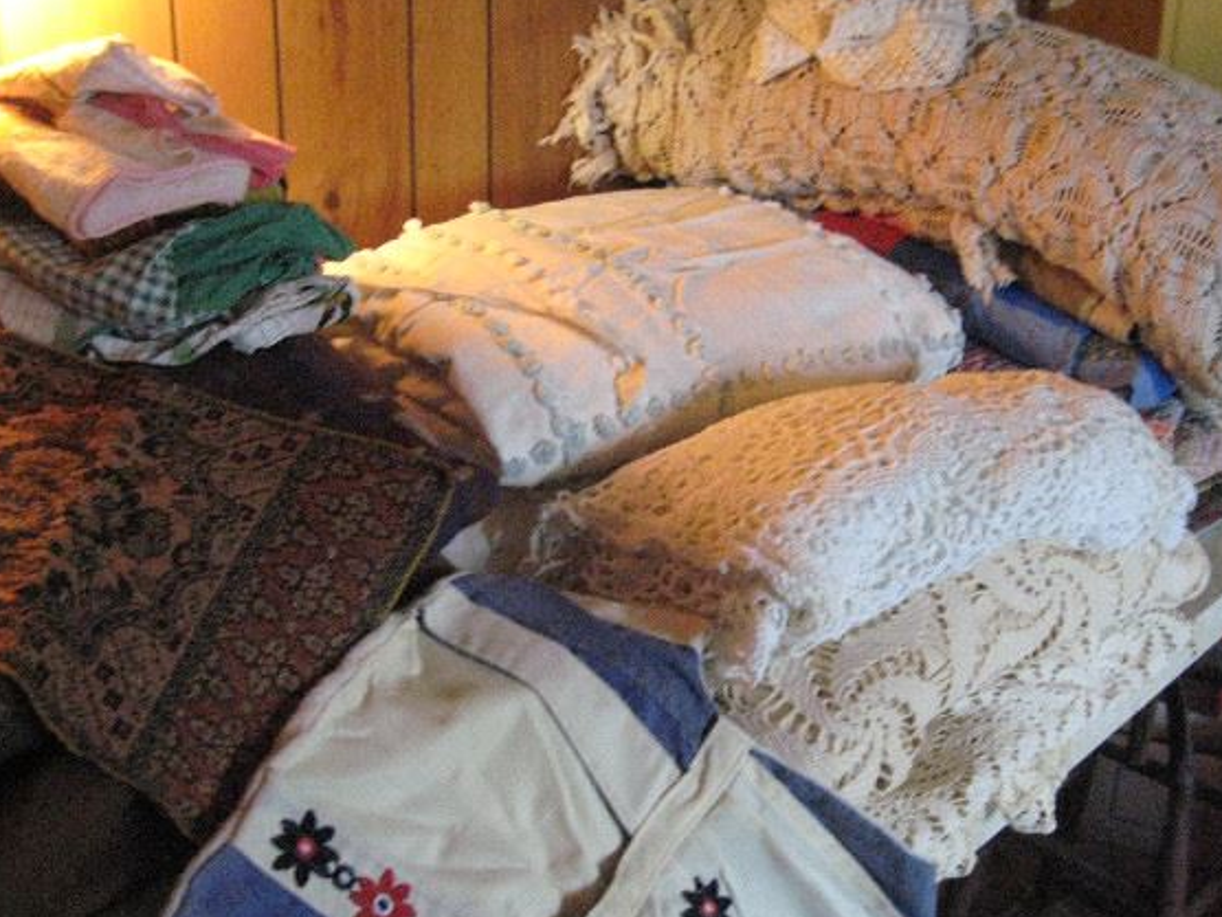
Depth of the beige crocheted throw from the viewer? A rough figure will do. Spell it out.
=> one hundred ninety-one centimetres
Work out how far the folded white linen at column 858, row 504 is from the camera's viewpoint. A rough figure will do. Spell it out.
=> one hundred forty-seven centimetres
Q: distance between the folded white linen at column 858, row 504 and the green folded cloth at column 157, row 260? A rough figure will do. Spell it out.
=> fifty-two centimetres
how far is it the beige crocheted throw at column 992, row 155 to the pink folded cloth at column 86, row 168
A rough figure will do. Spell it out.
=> eighty centimetres
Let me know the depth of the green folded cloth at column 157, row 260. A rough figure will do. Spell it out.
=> one hundred fifty-three centimetres
